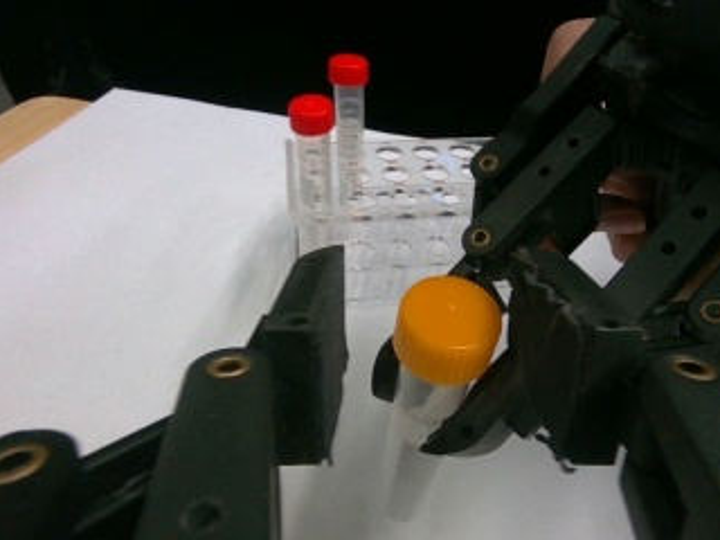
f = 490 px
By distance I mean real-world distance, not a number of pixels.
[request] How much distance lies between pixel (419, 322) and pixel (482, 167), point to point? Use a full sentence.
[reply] The real-world distance between pixel (419, 322) and pixel (482, 167) is approximately 6.1 cm.
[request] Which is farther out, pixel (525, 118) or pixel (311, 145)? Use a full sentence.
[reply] Given pixel (525, 118) and pixel (311, 145), the farther one from the lens is pixel (311, 145).
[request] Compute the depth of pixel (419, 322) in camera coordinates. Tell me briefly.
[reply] In camera coordinates, pixel (419, 322) has a depth of 9.5 cm.
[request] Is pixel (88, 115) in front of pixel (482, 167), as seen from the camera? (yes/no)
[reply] no
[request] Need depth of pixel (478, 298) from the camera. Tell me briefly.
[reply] The photo places pixel (478, 298) at a depth of 9.9 cm.
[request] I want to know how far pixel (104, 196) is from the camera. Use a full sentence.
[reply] In this image, the depth of pixel (104, 196) is roughly 38.2 cm.
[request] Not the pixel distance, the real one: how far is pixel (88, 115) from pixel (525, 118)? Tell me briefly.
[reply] The distance from pixel (88, 115) to pixel (525, 118) is 46.7 cm.
